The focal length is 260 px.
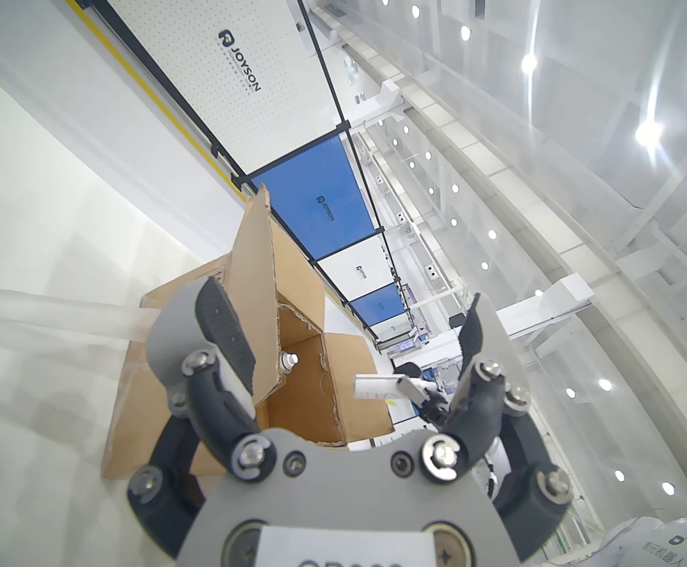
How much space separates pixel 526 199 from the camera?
17.040 ft

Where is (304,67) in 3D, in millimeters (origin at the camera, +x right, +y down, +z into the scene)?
(-328, -1565, 1786)

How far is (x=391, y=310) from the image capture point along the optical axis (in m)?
4.81

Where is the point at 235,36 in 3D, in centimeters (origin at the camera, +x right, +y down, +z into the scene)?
(-73.5, -159.6, 155.0)

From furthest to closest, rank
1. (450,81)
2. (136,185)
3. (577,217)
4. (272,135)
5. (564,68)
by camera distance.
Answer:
(450,81) > (577,217) > (564,68) > (272,135) > (136,185)

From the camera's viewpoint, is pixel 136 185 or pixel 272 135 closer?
pixel 136 185

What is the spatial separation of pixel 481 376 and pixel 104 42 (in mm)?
2385

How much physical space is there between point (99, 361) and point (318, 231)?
282.1 cm

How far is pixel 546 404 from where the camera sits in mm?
5408

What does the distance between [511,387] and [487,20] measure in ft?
23.32

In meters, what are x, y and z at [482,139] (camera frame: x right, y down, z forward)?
(3.148, -3.424, 5.925)

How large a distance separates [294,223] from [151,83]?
1587mm

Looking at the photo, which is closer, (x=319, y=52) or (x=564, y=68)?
(x=319, y=52)

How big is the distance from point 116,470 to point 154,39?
90.87 inches

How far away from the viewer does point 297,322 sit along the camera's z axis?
51.8 centimetres

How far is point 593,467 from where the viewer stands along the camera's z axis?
4757 mm

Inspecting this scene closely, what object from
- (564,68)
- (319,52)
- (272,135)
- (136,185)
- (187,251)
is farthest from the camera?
(564,68)

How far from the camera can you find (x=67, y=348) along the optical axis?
0.26 metres

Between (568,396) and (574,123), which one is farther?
(568,396)

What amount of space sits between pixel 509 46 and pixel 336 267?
525.0 centimetres

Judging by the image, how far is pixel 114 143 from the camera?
117.1 centimetres

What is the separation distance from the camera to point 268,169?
2.31 m

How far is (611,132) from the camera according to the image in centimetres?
363.0
